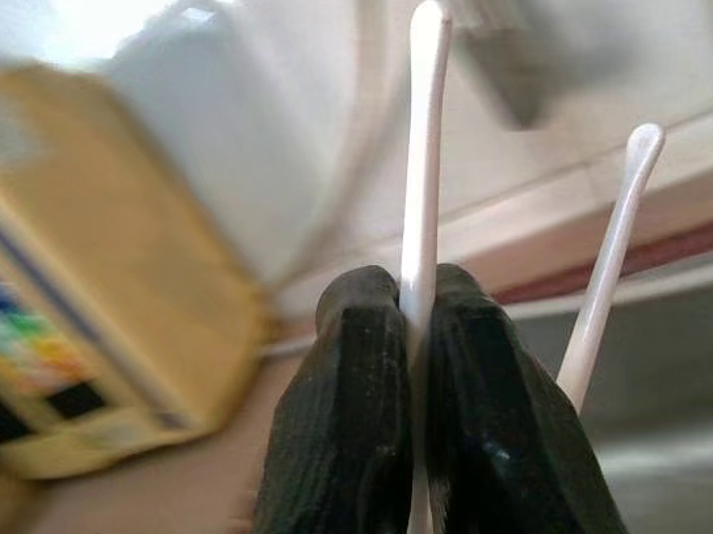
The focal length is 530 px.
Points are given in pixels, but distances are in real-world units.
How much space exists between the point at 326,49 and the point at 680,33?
22.2cm

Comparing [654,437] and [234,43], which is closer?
[654,437]

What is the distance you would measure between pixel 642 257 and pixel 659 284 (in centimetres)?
2.4

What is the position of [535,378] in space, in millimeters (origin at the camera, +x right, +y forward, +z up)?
(22, 65, -14)

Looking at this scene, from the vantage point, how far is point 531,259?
0.37 meters

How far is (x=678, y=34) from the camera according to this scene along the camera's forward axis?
0.31 m

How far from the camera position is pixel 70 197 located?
321 mm

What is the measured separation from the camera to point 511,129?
1.175ft

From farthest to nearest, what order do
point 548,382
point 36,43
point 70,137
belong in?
point 36,43
point 70,137
point 548,382

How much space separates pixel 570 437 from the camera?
62mm

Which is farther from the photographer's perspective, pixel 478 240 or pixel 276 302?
pixel 276 302

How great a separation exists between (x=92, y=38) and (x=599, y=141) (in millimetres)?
390

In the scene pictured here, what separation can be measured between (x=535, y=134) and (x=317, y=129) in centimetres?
15.7

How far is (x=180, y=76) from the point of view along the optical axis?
1.334 ft

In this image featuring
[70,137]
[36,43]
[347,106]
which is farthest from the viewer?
[36,43]

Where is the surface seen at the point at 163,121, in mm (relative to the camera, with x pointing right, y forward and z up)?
(-160, 429, 121)

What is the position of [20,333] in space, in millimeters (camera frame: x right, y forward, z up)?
(-219, 339, -43)

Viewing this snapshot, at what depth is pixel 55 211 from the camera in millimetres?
309

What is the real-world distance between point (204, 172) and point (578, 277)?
30.3cm

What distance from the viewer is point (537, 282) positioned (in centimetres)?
34.3

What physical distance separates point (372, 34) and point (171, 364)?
0.26 metres

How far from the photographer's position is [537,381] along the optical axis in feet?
0.21
